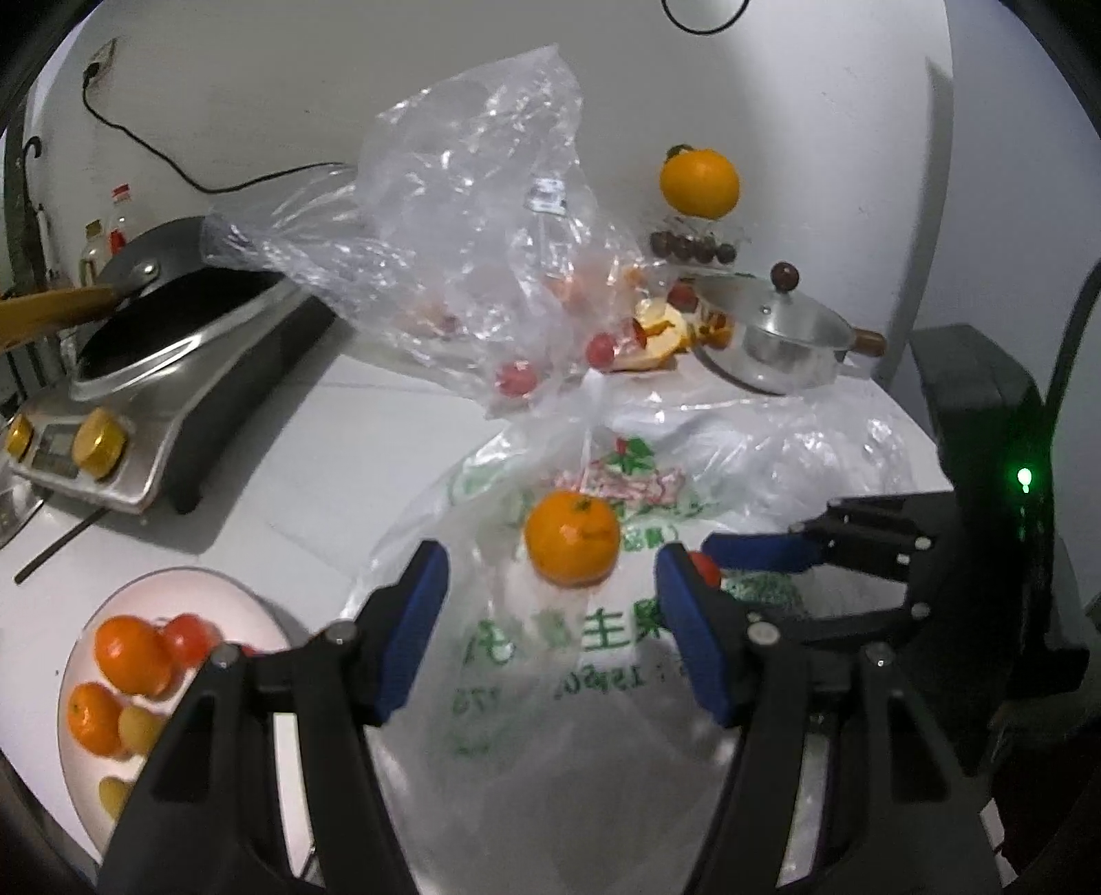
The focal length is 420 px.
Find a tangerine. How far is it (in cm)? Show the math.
Pixel: (573, 537)
Edges: (523, 526), (618, 553)
Span in pixels = sqrt((618 - 523)**2 + (553 - 526)**2) = 99 px
True span ~ 4.4 cm
Depth = focal length * true span / span in pixels = 420 * 4.4 / 99 = 18.7 cm
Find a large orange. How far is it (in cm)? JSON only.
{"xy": [697, 183], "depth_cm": 38.5}
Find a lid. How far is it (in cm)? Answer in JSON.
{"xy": [791, 337], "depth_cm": 29.3}
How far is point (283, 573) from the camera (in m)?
0.19
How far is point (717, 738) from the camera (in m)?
0.13
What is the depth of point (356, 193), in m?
0.22
